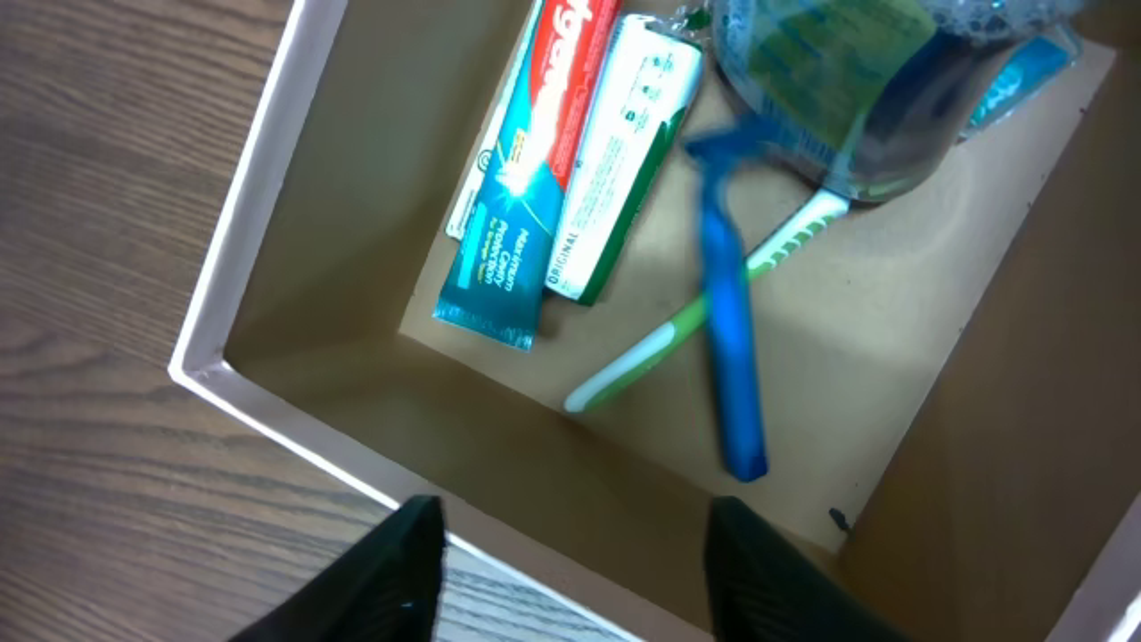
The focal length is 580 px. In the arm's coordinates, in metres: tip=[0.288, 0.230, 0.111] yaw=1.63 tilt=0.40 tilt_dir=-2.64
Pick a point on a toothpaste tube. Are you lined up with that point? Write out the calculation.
Toothpaste tube: pixel (489, 302)
Where the gripper would land: (625, 393)
Offset right in the image ≈ -0.040 m
Offset up in the image ≈ 0.034 m
Image right, in the arm's axes = (cos(yaw), sin(yaw)) = (cos(1.63), sin(1.63)) = (-0.059, 0.998)
Image up, in the arm's axes = (-sin(yaw), cos(yaw)) = (-0.998, -0.059)
Move = offset right * image right + offset up * image up = -0.040 * (-0.059, 0.998) + 0.034 * (-0.998, -0.059) = (-0.032, -0.042) m
Target = tip + move = (0.288, 0.230) + (-0.032, -0.042) = (0.256, 0.188) m
Distance to move = sqrt((-0.032)^2 + (-0.042)^2) = 0.053 m
Lined up (within 0.02 m)? 0.053 >= 0.02, so no
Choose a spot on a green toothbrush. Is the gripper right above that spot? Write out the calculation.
Green toothbrush: pixel (826, 205)
Where the gripper would land: (625, 393)
Offset right in the image ≈ 0.064 m
Offset up in the image ≈ 0.065 m
Image right, in the arm's axes = (cos(yaw), sin(yaw)) = (cos(1.63), sin(1.63)) = (-0.059, 0.998)
Image up, in the arm's axes = (-sin(yaw), cos(yaw)) = (-0.998, -0.059)
Move = offset right * image right + offset up * image up = 0.064 * (-0.059, 0.998) + 0.065 * (-0.998, -0.059) = (-0.069, 0.060) m
Target = tip + move = (0.288, 0.230) + (-0.069, 0.060) = (0.219, 0.290) m
Distance to move = sqrt((-0.069)^2 + 0.060^2) = 0.091 m
Lined up (within 0.02 m)? 0.091 >= 0.02, so no
